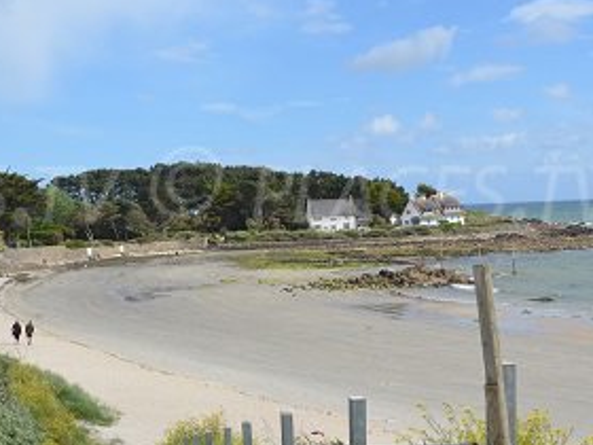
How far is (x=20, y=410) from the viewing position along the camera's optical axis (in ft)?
46.4

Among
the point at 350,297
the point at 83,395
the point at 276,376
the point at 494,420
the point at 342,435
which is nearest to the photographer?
the point at 494,420

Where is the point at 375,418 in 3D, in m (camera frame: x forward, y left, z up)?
(23.33, -1.76, -4.36)

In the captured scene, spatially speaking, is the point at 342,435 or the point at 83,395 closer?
the point at 342,435

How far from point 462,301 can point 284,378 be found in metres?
23.9

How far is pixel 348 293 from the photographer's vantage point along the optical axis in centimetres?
6068

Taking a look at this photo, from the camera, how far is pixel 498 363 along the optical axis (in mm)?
5929

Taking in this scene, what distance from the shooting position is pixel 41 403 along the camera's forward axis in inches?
719

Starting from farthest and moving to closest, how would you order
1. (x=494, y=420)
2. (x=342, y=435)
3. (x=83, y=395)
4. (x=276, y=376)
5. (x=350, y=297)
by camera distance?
1. (x=350, y=297)
2. (x=276, y=376)
3. (x=83, y=395)
4. (x=342, y=435)
5. (x=494, y=420)

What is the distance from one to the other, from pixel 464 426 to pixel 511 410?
1093 mm

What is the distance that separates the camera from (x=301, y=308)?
52.8 metres

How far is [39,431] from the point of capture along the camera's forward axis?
15.5m

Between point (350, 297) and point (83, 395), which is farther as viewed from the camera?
point (350, 297)

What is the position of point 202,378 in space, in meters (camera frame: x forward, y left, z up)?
(31.85, 2.89, -4.77)

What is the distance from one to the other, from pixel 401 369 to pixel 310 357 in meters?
4.85

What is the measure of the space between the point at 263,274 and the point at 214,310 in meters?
25.6

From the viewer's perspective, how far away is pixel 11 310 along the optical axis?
54.3 meters

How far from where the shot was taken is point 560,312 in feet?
154

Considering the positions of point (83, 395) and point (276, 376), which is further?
point (276, 376)

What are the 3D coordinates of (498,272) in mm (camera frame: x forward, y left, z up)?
(74538, -14247, -3533)

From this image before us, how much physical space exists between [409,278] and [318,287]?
576cm

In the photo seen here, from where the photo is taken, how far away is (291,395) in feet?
92.6

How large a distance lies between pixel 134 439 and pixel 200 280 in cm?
5172
